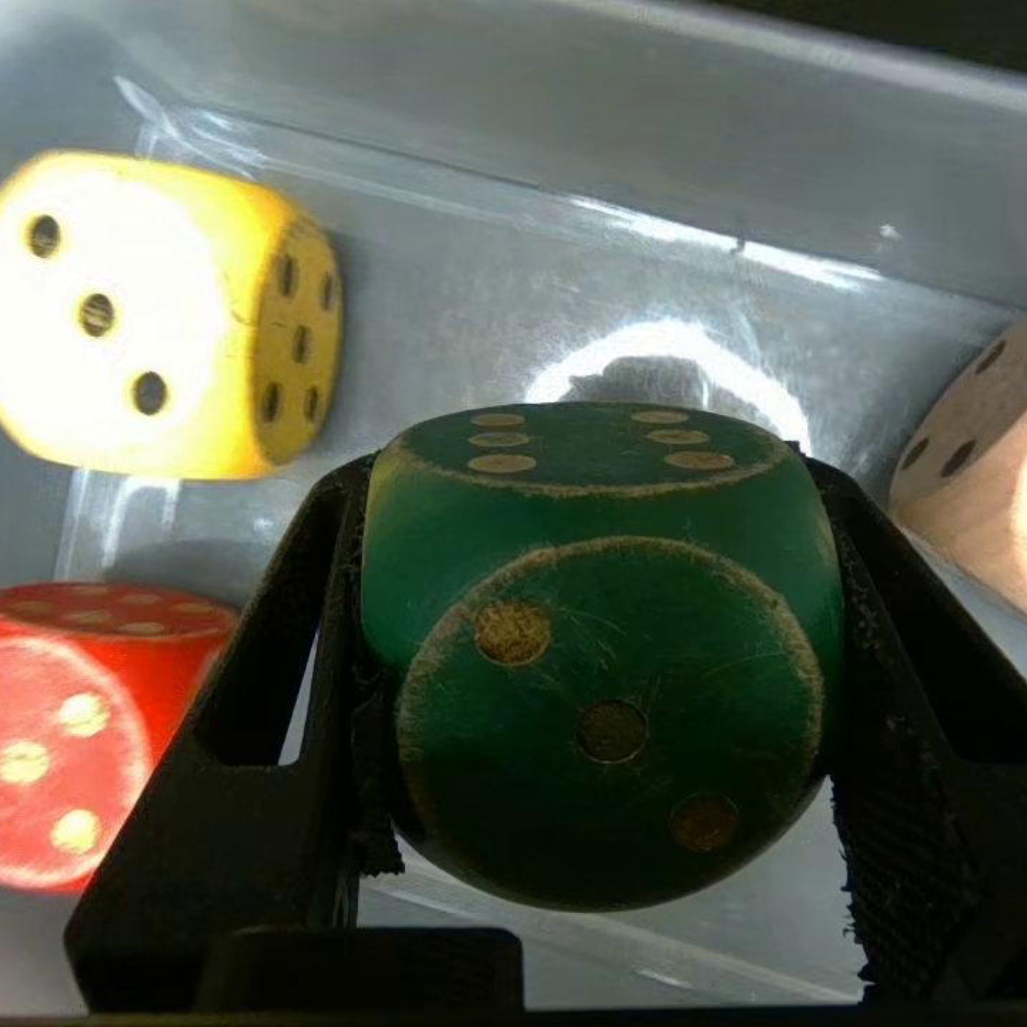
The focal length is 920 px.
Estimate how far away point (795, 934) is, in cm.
19.9
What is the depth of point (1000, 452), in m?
0.136
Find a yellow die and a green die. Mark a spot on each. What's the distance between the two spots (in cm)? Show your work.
Yellow die: pixel (150, 315), depth ≈ 14.6 cm
Green die: pixel (599, 658), depth ≈ 7.6 cm
Offset across the image ≈ 7.7 cm
Depth offset = 14.6 − 7.6 = 7.0 cm
Distance = √(offset across the image² + depth offset²) = √(7.7² + 7.0²) = 10.4 cm
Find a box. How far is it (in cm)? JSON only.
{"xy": [464, 173], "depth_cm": 18.4}
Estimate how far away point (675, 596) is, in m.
0.076
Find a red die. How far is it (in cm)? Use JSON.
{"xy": [34, 728], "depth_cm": 16.1}
